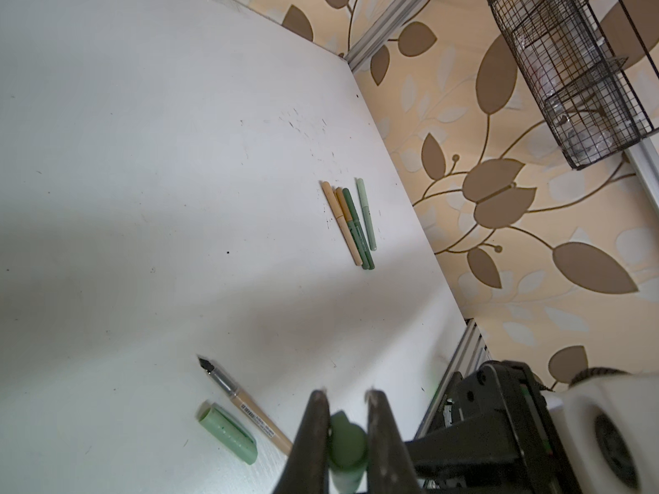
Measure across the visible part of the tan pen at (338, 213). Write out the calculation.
Actual size ≈ 14.0 cm
Edge pixels: (324, 181), (361, 265)
Size in the image = √((361 − 324)² + (265 − 181)²) = 92 px
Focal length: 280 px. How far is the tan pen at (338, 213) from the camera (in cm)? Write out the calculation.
Distance from the camera = focal length × actual size / size in the image = 280 × 14.0 / 92 = 42.6 cm
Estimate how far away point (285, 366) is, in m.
0.30
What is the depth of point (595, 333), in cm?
60.1
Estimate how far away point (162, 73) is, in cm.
31.4
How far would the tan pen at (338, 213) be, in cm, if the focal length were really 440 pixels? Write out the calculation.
Distance from the camera = focal length × actual size / size in the image = 440 × 14.0 / 92 = 67.0 cm
